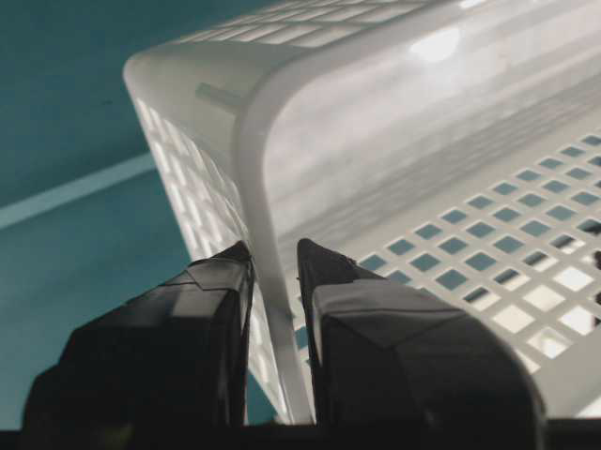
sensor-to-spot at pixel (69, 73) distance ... 38.6 cm
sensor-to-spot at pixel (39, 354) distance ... 43.7 cm
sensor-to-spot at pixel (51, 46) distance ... 37.5 cm
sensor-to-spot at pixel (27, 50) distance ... 36.9 cm
